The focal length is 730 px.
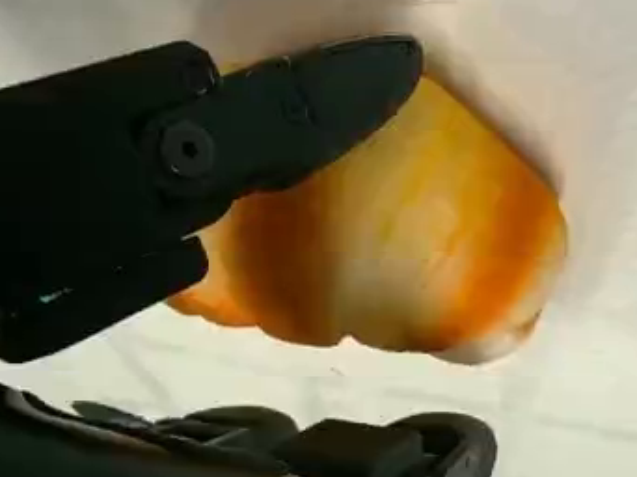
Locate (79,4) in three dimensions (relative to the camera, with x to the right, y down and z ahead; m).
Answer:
(-0.051, -0.050, 0.164)

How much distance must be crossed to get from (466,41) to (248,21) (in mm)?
44

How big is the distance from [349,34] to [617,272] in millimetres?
93

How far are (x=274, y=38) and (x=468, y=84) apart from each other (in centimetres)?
4.1

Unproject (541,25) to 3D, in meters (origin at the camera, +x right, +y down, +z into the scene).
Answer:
(0.040, -0.038, 0.133)

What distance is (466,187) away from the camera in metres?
0.141

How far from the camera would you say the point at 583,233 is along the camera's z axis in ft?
0.578

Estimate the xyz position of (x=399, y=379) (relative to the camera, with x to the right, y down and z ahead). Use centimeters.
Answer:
(3.0, 5.3, 26.9)

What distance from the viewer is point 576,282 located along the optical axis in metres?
0.193

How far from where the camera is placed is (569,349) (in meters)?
0.222

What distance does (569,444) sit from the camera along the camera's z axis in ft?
0.912

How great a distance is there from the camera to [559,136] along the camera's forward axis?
15.3cm

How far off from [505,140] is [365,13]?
0.041 m

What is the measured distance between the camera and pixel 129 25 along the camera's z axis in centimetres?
16.5

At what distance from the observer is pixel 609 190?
0.161 meters

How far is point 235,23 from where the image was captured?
0.155 metres
